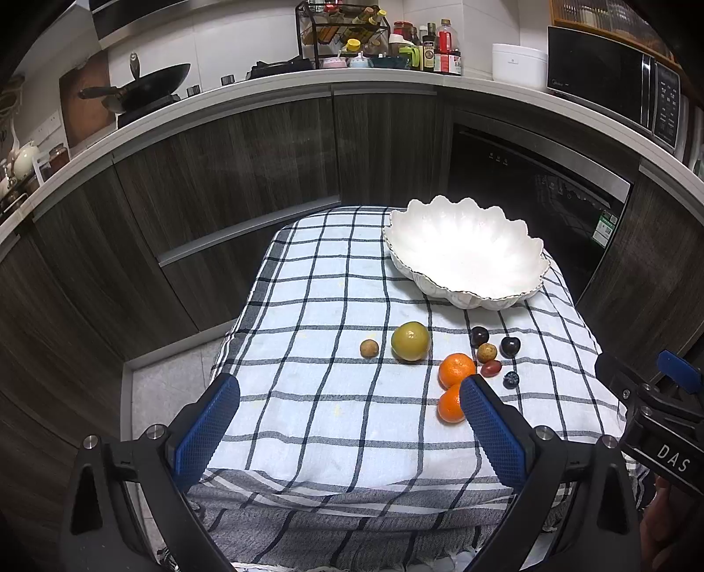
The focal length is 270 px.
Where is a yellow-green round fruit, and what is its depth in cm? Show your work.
Pixel: (412, 338)
Edges: (410, 321), (410, 361)
Apparent size = 361 - 321 = 40 px
True size ≈ 4.7 cm
Depth = focal length · true size / apparent size = 270 · 4.7 / 40 = 31.7 cm
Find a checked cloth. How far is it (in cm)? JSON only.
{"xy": [335, 465], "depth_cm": 24.1}
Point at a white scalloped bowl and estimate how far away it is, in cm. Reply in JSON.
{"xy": [463, 253], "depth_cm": 47.1}
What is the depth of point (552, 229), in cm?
54.8
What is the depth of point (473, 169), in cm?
72.6
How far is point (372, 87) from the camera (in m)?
0.572
